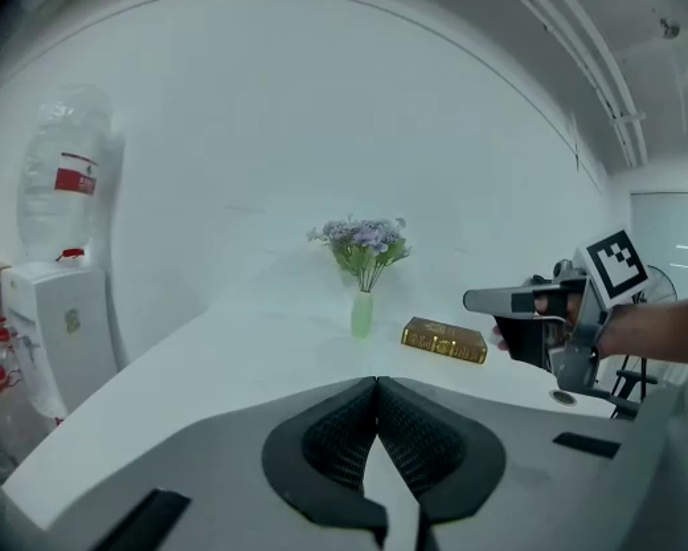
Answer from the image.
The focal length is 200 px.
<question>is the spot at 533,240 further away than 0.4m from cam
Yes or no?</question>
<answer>yes</answer>
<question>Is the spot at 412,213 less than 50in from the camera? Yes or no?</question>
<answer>yes</answer>
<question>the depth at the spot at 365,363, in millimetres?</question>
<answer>Around 398mm.</answer>
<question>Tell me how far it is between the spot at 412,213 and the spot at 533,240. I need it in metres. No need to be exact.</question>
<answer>It comes to 0.80m.</answer>
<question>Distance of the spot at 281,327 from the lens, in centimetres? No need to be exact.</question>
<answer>About 53cm.</answer>
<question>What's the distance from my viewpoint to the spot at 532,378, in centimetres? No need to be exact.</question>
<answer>Around 33cm.</answer>
